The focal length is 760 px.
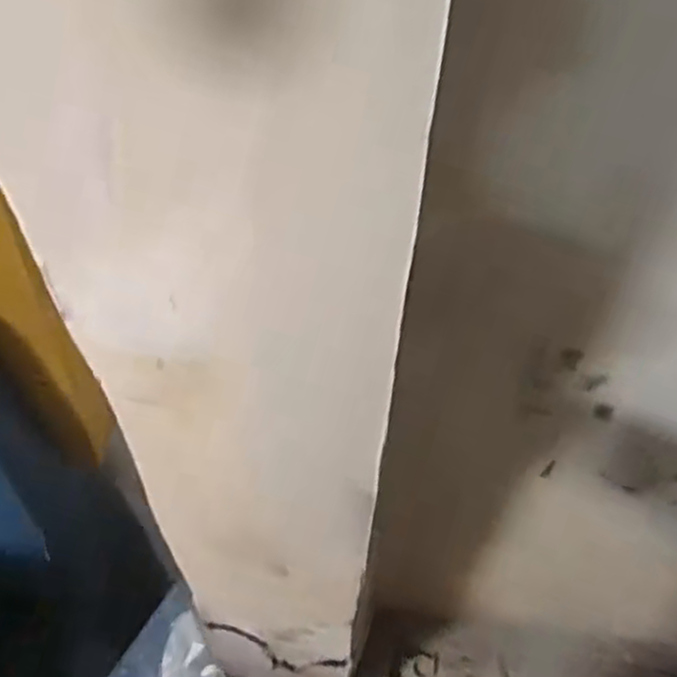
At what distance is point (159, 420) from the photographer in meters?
0.53

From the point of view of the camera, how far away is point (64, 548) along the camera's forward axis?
84.8cm

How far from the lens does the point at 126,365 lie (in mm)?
470

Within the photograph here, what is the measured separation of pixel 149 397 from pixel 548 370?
1.294 ft

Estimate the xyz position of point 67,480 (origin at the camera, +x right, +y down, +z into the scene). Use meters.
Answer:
(-0.305, 0.160, 0.824)

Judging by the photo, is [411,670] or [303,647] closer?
[303,647]

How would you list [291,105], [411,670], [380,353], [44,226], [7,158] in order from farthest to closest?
1. [411,670]
2. [380,353]
3. [44,226]
4. [7,158]
5. [291,105]

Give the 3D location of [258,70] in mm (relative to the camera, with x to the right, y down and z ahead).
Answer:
(-30, -98, 282)

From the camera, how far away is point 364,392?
0.45m

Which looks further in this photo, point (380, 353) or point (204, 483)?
point (204, 483)

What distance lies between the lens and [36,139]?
0.32 meters

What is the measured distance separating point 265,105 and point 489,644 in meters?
1.37

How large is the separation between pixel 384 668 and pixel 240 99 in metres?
1.37

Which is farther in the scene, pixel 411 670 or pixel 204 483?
pixel 411 670

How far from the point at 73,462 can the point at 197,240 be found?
0.53 metres

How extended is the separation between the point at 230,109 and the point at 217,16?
37mm

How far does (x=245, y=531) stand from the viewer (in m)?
0.68

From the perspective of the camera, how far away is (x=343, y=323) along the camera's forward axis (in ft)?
1.33

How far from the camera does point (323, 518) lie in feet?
2.04

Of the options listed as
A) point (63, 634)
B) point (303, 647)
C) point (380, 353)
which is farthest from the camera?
point (303, 647)

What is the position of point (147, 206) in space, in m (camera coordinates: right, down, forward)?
(-0.089, -0.061, 0.350)

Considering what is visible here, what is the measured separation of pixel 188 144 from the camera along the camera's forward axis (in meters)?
0.32

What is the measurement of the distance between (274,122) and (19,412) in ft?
1.93
